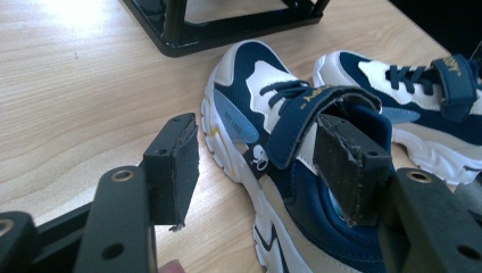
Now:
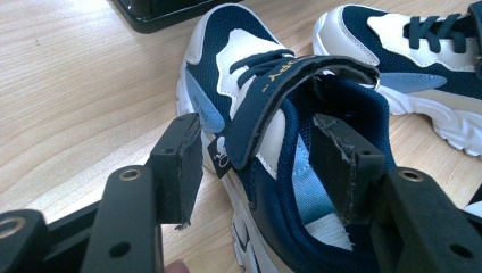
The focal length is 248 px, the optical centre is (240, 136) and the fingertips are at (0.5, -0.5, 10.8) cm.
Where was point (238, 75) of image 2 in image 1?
[269, 97]
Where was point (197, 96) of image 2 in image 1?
[229, 112]
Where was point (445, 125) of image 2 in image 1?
[417, 153]
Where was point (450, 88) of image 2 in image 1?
[423, 122]
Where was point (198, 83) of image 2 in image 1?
[231, 101]
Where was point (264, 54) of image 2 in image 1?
[285, 82]
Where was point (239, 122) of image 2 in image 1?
[280, 132]
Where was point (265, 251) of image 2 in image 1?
[294, 247]
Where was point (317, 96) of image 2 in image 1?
[344, 114]
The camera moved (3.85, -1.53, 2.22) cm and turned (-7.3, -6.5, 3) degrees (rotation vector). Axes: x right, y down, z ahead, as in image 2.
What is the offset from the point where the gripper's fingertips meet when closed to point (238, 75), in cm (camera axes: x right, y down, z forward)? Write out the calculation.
Match in image 1: (269, 97)
Lens distortion: small
Corrected for the turn = (269, 97) rotated by (7.3, 6.5, -3) degrees = (296, 60)
Shift in x = 296 - 238 = 58 px
Pixels from centre = 296 - 240 = 56 px
Depth = (focal length · move right - pixels from centre · move ahead) / shift = (248 · 3.85 - 56 · 2.22) / 58 = (954.8 - 124.32) / 58 = 830.48 / 58 = 14.3 cm
Right of the camera = (x - centre x) · depth / focal length = (238 - 240) · 14.3 / 248 = -0.1 cm
Down from the camera = (y - centre y) · depth / focal length = (75 - 136) · 14.3 / 248 = -3.5 cm
Offset = (right, down, depth) - fingertips = (-0.1, -3.5, 14.3) - (0.5, -0.5, 10.8) = (-0.6, -3.0, 3.5) cm
Between the fingers? no
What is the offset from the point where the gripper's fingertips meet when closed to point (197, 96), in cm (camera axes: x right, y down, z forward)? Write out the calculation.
Match in image 1: (229, 112)
Lens distortion: small
Corrected for the turn = (229, 112) rotated by (7.3, 6.5, -3) degrees = (255, 79)
Shift in x = 255 - 197 = 58 px
Pixels from centre = 255 - 240 = 15 px
Depth = (focal length · move right - pixels from centre · move ahead) / shift = (248 · 3.85 - 15 · 2.22) / 58 = (954.8 - 33.3) / 58 = 921.5 / 58 = 15.9 cm
Right of the camera = (x - centre x) · depth / focal length = (197 - 240) · 15.9 / 248 = -2.8 cm
Down from the camera = (y - centre y) · depth / focal length = (96 - 136) · 15.9 / 248 = -2.6 cm
Offset = (right, down, depth) - fingertips = (-2.8, -2.6, 15.9) - (0.5, -0.5, 10.8) = (-3.3, -2.1, 5.1) cm
Between the fingers? no
